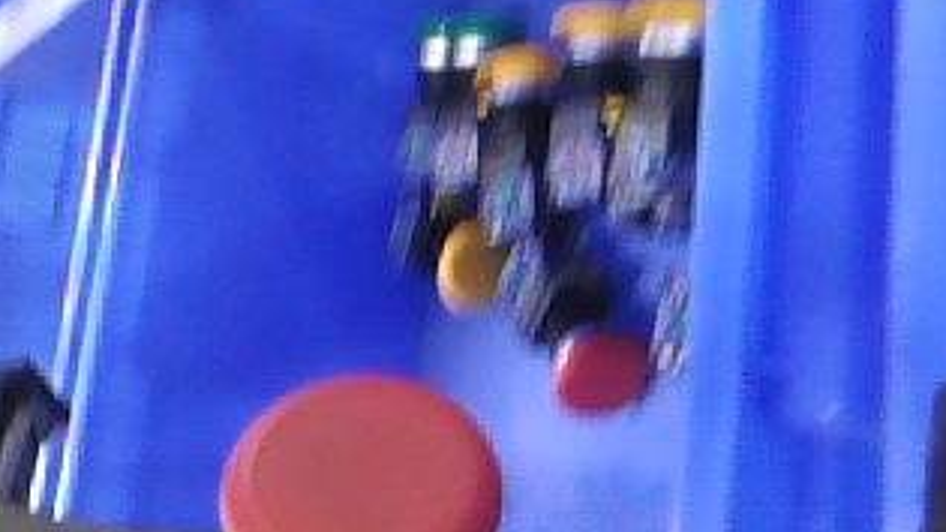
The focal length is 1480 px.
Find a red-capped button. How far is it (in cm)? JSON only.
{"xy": [364, 482], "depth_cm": 20.0}
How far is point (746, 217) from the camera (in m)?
0.278
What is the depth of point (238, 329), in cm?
66.7
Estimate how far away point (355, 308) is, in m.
0.694
